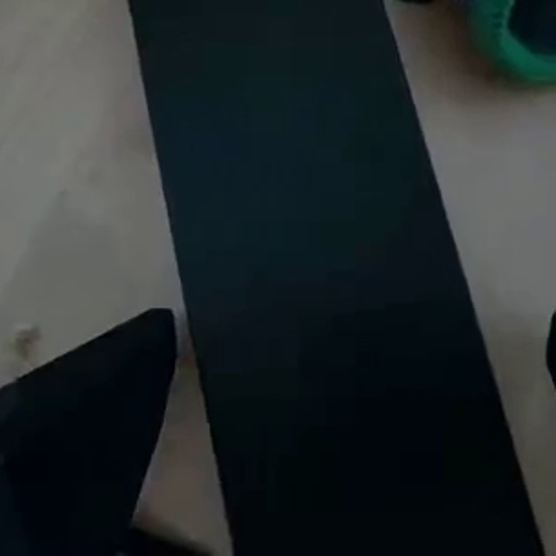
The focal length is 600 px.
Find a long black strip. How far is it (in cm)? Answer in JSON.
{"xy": [363, 440], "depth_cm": 10.6}
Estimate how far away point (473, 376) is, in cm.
10.8
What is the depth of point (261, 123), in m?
0.118
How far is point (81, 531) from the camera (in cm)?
7.4
